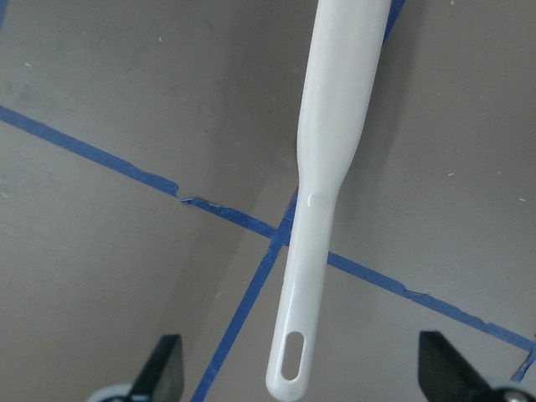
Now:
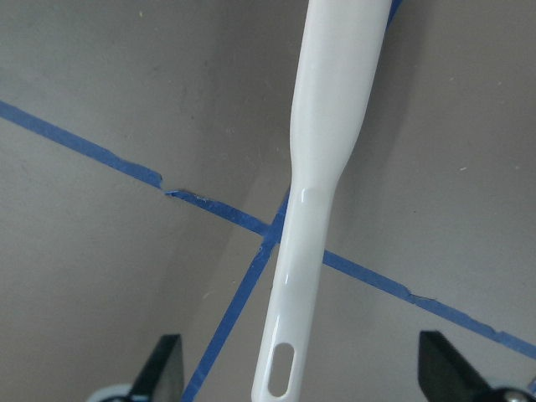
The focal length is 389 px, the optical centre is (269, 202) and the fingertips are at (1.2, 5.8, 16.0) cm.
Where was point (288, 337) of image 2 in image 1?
[299, 327]
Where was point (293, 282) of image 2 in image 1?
[302, 278]
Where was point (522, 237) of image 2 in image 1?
[505, 236]
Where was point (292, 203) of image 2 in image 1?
[300, 207]
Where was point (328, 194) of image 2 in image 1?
[332, 199]
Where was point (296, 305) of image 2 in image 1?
[302, 300]
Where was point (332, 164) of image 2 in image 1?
[335, 171]
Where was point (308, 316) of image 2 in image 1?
[313, 310]
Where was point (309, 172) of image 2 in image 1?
[315, 178]
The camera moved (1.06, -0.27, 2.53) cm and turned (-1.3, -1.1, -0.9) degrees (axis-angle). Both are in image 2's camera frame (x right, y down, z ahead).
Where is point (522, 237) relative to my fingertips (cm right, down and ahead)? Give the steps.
Same point in image 1: (505, 236)
Lens distortion: small
Corrected for the turn = (505, 236) rotated by (1.3, 1.1, 0.9) degrees = (514, 231)
Shift in x = 514 - 522 = -8 px, too small to triangulate
Estimated depth ≈ 26.8 cm
Right of the camera = (x - centre x) × depth / focal length = (522 - 269) × 26.8 / 389 = 17.4 cm
Down from the camera = (y - centre y) × depth / focal length = (237 - 202) × 26.8 / 389 = 2.4 cm
Offset = (right, down, depth) - fingertips = (17.4, 2.4, 26.8) - (1.2, 5.8, 16.0) = (16.2, -3.4, 10.8) cm
Between the fingers? no
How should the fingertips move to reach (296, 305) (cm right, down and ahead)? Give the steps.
Same point in image 1: (302, 300)
Lens distortion: small
Corrected for the turn = (302, 300) rotated by (1.3, 1.1, 0.9) degrees = (308, 291)
Shift in y = 291 - 305 = -14 px
Pixels from centre = 291 - 202 = 89 px
Depth = (focal length × move down - pixels from centre × move ahead) / shift = (389 × (-0.27) - 89 × 2.53) / (-14) = (-105.03 - 225.17) / (-14) = -330.2 / (-14) = 23.6 cm
Right of the camera = (x - centre x) × depth / focal length = (296 - 269) × 23.6 / 389 = 1.6 cm
Down from the camera = (y - centre y) × depth / focal length = (305 - 202) × 23.6 / 389 = 6.2 cm
Offset = (right, down, depth) - fingertips = (1.6, 6.2, 23.6) - (1.2, 5.8, 16.0) = (0.4, 0.4, 7.6) cm
Between the fingers? no
